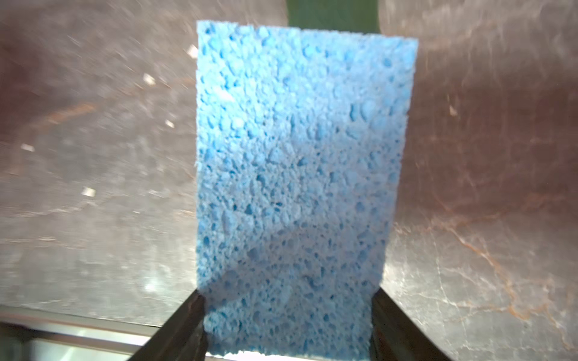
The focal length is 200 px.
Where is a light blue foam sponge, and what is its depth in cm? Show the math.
Position in the image: (303, 95)
Opposite edges: (198, 186), (394, 202)
Span in the image = sqrt((394 - 198)**2 + (202 - 186)**2) = 197 px
Actual span ~ 7.2 cm
Depth = focal length * actual span / span in the image = 200 * 7.2 / 197 = 7.3 cm
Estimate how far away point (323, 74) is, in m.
0.069
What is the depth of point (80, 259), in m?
0.193
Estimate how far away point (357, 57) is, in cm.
6.9
